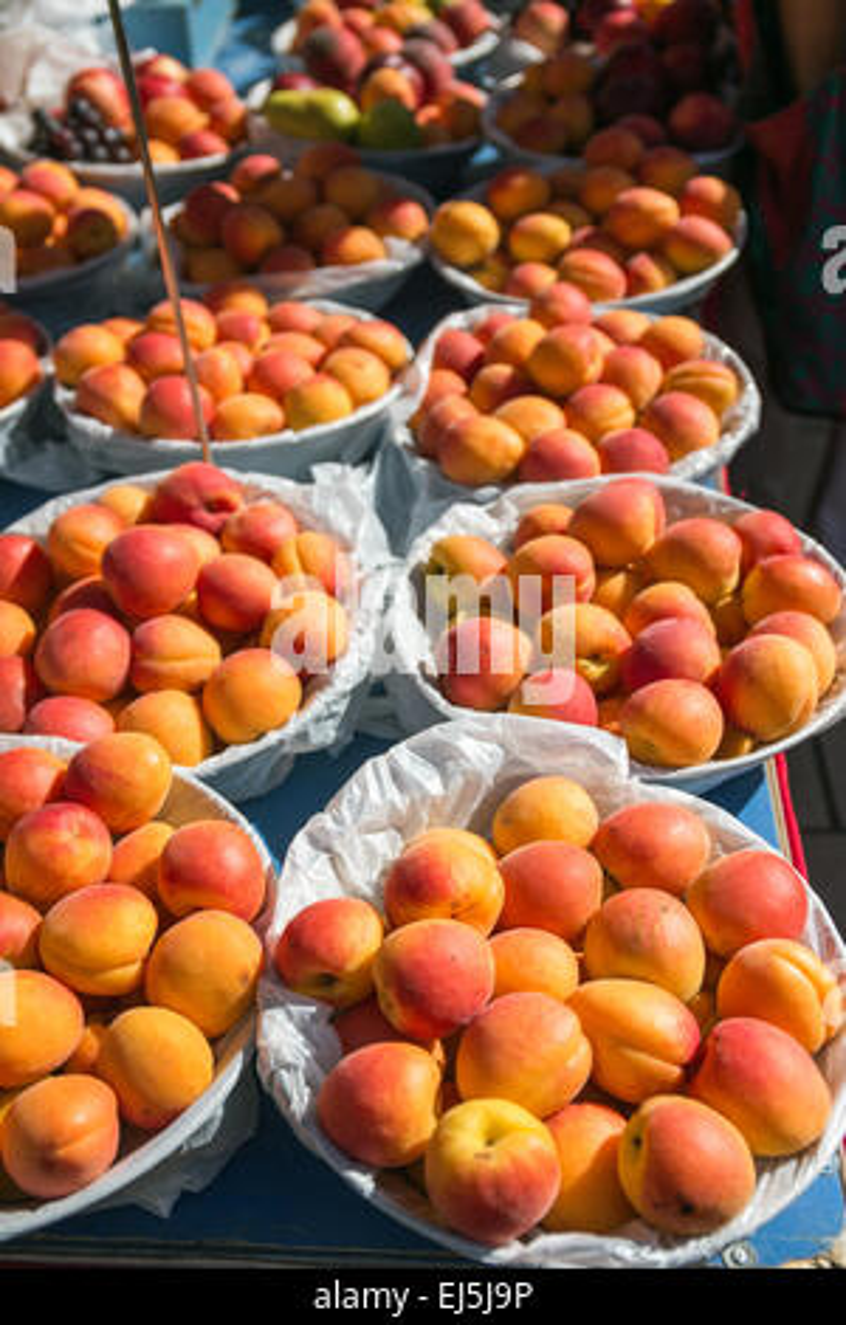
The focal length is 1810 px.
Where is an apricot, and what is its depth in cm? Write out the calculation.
Position in the image: (762, 1086)
Opposite edges: (712, 1030), (816, 1140)
Apparent size = sqrt((816 - 712)^2 + (1140 - 1030)^2) = 151 px
Real size: about 6.4 cm
Depth = focal length * real size / apparent size = 1810 * 6.4 / 151 = 76.7 cm
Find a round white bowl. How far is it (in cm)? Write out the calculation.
Position in the image: (238, 455)
Opposite edges: (77, 449), (387, 424)
Apparent size = sqrt((387 - 77)^2 + (449 - 424)^2) = 311 px
Real size: about 19.3 cm
Depth = focal length * real size / apparent size = 1810 * 19.3 / 311 = 112.3 cm
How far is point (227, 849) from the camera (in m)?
0.83
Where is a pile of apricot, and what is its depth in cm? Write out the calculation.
Position in the image: (229, 367)
Opposite edges: (57, 373), (407, 359)
Apparent size = sqrt((407 - 57)^2 + (373 - 359)^2) = 350 px
Real size: about 22.1 cm
Depth = focal length * real size / apparent size = 1810 * 22.1 / 350 = 114.3 cm
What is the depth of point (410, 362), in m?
1.19
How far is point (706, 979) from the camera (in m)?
0.83
